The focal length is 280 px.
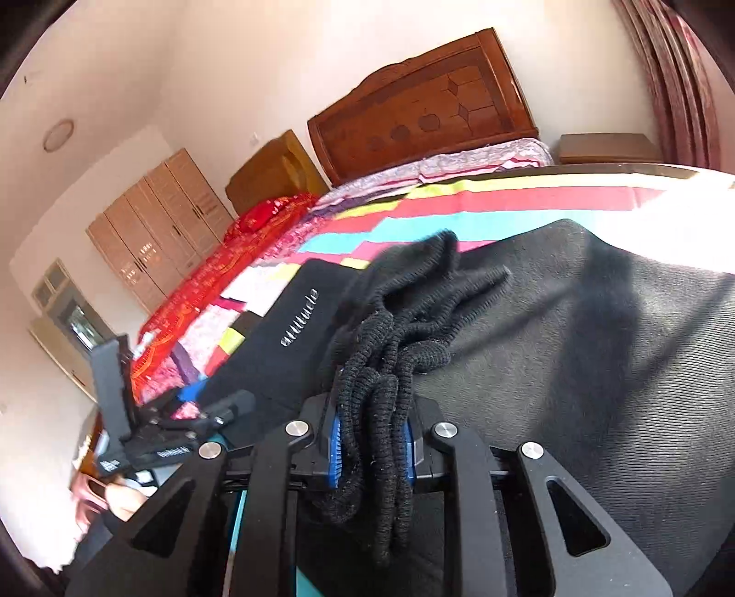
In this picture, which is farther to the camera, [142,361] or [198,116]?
[198,116]

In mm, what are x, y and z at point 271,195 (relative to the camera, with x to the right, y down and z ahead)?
(-979, -1081, 2555)

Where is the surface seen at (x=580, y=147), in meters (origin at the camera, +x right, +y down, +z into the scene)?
(0.851, -0.632, 0.766)

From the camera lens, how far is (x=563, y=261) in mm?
168

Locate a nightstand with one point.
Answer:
[607,149]

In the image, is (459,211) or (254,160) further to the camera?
(254,160)

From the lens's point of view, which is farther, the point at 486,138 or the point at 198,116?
the point at 198,116

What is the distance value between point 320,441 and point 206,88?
366.2cm

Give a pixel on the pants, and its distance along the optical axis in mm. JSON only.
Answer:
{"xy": [574, 368], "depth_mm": 125}

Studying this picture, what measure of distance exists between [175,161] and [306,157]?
9.033 ft

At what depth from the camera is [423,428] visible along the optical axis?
8.3 cm

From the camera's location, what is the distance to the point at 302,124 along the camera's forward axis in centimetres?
187.2

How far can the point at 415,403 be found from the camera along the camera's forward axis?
9.4 cm

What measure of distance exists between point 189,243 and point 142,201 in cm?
105.0

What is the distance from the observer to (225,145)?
2630mm

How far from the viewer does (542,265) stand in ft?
0.583

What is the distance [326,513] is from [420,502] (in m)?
0.068

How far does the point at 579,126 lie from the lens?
0.849 m

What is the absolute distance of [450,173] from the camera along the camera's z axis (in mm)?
1118
